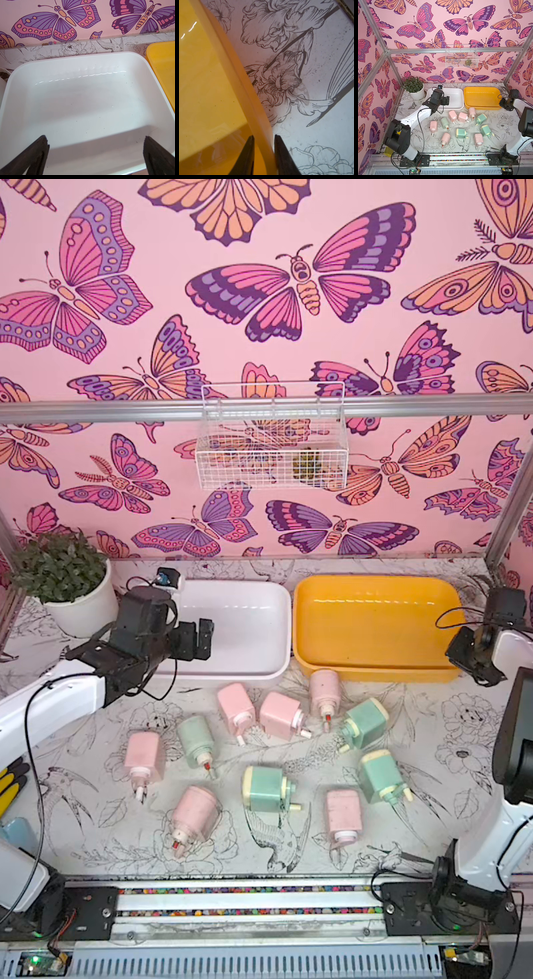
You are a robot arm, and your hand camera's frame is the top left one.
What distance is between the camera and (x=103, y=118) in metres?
0.26

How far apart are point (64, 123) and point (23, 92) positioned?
132 millimetres

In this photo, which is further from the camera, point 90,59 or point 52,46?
point 52,46

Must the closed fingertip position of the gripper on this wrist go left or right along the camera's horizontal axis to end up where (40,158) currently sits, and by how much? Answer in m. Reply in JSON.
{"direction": "left", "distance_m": 0.049}

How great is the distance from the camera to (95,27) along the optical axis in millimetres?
373

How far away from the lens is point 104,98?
11.07 inches

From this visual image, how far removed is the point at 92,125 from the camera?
254 mm

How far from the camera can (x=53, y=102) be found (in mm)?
278

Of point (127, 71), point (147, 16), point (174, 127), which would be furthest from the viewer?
point (147, 16)

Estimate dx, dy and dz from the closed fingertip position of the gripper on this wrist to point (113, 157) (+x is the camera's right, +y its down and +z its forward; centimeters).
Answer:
(5.3, 10.4, 12.9)

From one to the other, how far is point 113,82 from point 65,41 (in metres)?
0.25

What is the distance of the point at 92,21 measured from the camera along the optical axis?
1.159 ft

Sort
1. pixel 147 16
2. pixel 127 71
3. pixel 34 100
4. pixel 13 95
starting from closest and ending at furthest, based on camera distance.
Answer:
pixel 13 95, pixel 34 100, pixel 127 71, pixel 147 16

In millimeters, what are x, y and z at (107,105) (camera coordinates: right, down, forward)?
(57, 47, 274)

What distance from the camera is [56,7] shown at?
0.998 ft

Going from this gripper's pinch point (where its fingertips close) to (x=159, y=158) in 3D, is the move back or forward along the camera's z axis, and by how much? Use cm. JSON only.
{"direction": "back", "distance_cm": 2.7}

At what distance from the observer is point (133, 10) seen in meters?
0.34

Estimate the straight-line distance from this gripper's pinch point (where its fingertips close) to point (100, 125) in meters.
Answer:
0.17

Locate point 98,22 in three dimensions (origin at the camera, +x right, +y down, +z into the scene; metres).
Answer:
(0.042, -0.228, 0.361)

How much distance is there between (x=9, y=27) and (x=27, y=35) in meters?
0.05

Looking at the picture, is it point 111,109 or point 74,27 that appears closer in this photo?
point 111,109

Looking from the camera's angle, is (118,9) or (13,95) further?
(118,9)

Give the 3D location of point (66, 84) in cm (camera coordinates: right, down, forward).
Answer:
(-6.1, -0.9, 30.0)

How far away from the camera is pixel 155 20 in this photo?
388 millimetres

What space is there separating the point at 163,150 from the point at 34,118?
273 millimetres

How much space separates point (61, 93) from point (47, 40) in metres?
0.23

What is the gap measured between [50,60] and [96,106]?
16.4cm
